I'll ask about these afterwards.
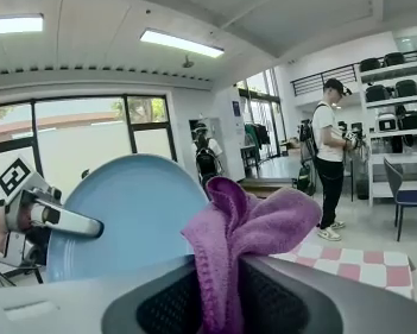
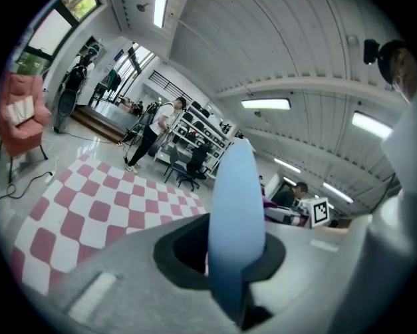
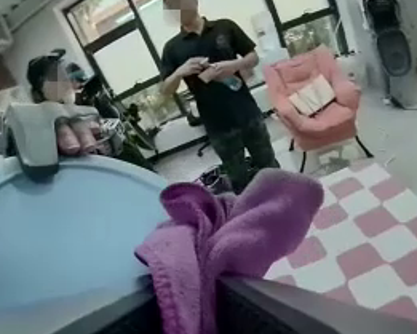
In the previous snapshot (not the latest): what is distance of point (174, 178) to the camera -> Looks like 2.5 m.
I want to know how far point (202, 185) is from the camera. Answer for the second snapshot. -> Looks like 3.1 m.
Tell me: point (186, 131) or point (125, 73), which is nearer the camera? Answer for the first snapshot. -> Pretty sure it's point (125, 73).
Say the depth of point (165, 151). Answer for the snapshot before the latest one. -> It's 3.0 m away.
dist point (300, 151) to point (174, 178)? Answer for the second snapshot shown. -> They're about 4.0 m apart.
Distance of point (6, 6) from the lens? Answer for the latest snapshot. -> I'd say 2.3 m.
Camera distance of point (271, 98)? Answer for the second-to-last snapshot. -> Roughly 1.4 m from the viewpoint.
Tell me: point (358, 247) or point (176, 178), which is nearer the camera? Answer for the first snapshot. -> Point (176, 178) is nearer.
